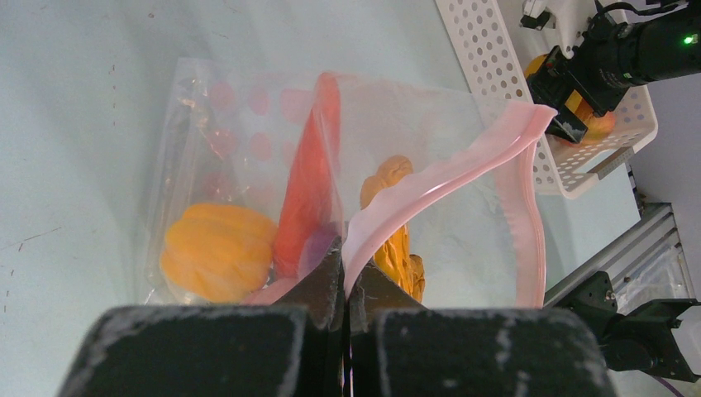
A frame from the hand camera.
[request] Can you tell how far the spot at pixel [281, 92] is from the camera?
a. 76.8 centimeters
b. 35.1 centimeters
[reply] b
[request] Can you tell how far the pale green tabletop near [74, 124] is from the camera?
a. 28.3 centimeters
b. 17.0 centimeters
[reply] a
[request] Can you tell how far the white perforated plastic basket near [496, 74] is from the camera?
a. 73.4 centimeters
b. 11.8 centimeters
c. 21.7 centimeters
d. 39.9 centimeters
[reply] d
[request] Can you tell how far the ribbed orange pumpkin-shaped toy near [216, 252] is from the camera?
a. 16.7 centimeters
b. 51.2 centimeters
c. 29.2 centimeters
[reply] c
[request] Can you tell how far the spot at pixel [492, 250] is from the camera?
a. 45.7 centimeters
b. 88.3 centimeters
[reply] a
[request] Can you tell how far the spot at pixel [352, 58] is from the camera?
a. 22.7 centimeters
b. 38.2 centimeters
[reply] b
